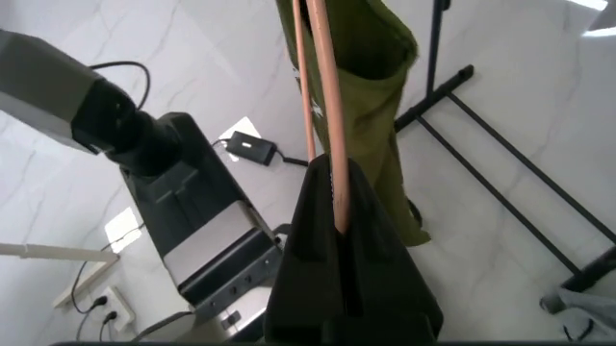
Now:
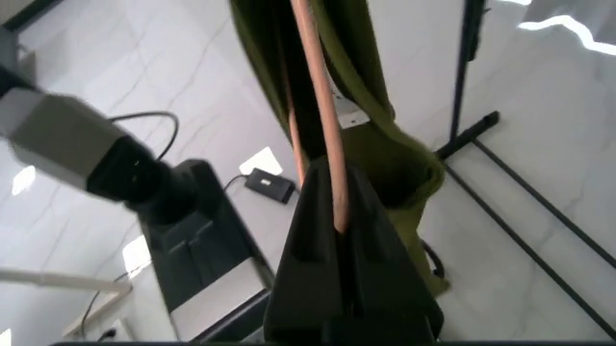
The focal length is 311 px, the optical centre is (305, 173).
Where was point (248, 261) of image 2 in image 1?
[236, 204]
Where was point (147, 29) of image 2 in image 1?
out of view
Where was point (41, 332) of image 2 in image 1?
[30, 305]
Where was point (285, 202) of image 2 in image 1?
[267, 163]
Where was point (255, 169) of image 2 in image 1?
[236, 132]
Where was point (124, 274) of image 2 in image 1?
[110, 243]
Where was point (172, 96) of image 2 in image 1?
[143, 61]
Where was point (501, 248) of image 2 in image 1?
[474, 195]
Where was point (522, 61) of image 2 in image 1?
[496, 14]
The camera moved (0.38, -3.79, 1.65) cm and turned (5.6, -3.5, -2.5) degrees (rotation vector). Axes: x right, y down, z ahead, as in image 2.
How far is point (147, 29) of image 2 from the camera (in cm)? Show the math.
Match in image 1: out of view, so can't triangulate
Estimated depth ≈ 219.2 cm
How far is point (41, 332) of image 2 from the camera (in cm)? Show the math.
Match in image 1: (30, 305)
Lens distortion: small
Without the rotation = (30, 305) rotated by (-5.6, 3.5, 2.5) degrees = (45, 323)
Shift in y = 323 - 332 = -9 px, too small to triangulate
Estimated depth ≈ 140.8 cm
